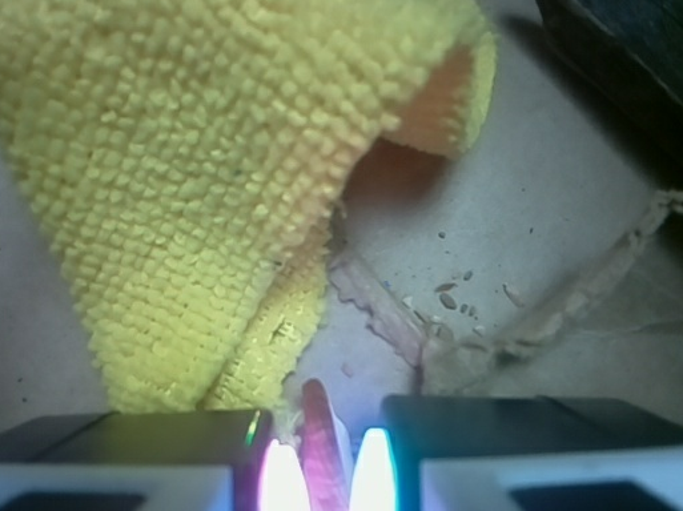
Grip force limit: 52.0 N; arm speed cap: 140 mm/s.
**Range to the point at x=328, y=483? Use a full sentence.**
The picture puts the point at x=328, y=483 at a depth of 6.3 cm.

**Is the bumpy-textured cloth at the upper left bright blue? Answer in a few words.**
No, it's yellow.

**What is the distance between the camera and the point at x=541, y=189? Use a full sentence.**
The point at x=541, y=189 sits 7.8 cm from the camera.

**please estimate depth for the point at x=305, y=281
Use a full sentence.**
From the lens, the point at x=305, y=281 is about 6.4 cm away.

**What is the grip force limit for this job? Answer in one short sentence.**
The grip force limit is 52.0 N.

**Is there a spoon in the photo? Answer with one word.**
No

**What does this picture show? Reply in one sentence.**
A gripper's jaws are at the bottom of a close view of a textured yellow cloth on a pale surface, with small bits of debris and a pale, ragged strip nearby.

